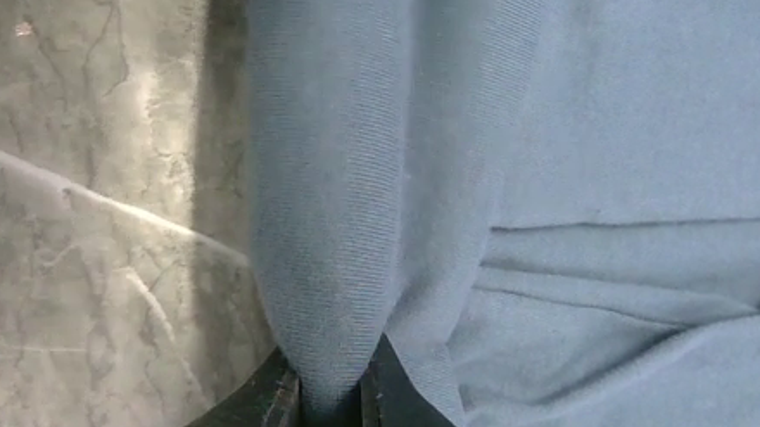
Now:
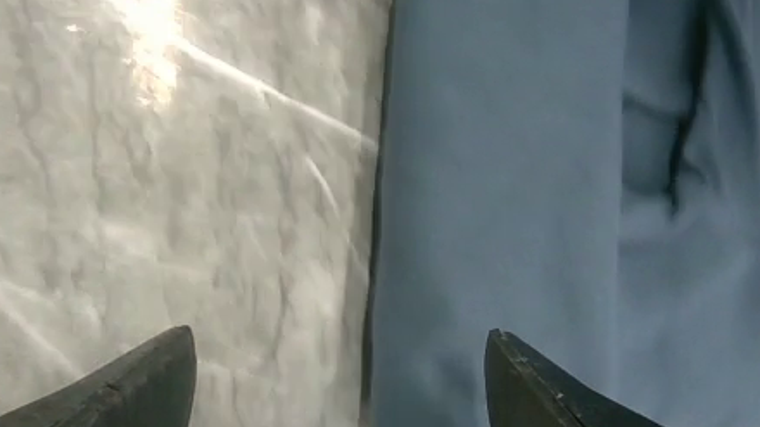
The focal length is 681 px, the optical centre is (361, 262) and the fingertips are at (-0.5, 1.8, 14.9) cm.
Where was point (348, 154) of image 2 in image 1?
[190, 266]
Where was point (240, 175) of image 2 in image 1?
[30, 296]
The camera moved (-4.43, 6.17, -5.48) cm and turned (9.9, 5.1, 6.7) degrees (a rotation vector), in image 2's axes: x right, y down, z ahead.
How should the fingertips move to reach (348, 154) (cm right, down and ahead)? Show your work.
Same point in image 1: (190, 266)
Lens distortion: small
Corrected for the turn = (190, 266) rotated by (-9.9, -5.1, -6.7) degrees = (129, 411)
Shift in y = 411 - 154 = 257 px
Pixels from centre = 411 - 262 = 149 px
Depth = (focal length * move down - pixels from centre * move ahead) / shift = (681 * 6.17 - 149 * (-5.48)) / 257 = (4201.77 - (-816.52)) / 257 = 5018.29 / 257 = 19.5 cm
Right of the camera = (x - centre x) * depth / focal length = (348 - 361) * 19.5 / 681 = -0.4 cm
Down from the camera = (y - centre y) * depth / focal length = (154 - 262) * 19.5 / 681 = -3.1 cm
From the fingertips = (right, down, depth) - fingertips = (-0.4, -3.1, 19.5) - (-0.5, 1.8, 14.9) = (0.1, -4.9, 4.6) cm
Between the fingers? no
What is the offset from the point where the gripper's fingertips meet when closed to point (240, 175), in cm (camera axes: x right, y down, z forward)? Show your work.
Same point in image 1: (30, 296)
Lens distortion: small
Corrected for the turn = (30, 296) rotated by (-9.9, -5.1, -6.7) degrees = (-46, 467)
Shift in y = 467 - 175 = 292 px
Pixels from centre = 467 - 262 = 205 px
Depth = (focal length * move down - pixels from centre * move ahead) / shift = (681 * 6.17 - 205 * (-5.48)) / 292 = (4201.77 - (-1123.4)) / 292 = 5325.17 / 292 = 18.2 cm
Right of the camera = (x - centre x) * depth / focal length = (240 - 361) * 18.2 / 681 = -3.2 cm
Down from the camera = (y - centre y) * depth / focal length = (175 - 262) * 18.2 / 681 = -2.3 cm
From the fingertips = (right, down, depth) - fingertips = (-3.2, -2.3, 18.2) - (-0.5, 1.8, 14.9) = (-2.7, -4.1, 3.3) cm
Between the fingers? no
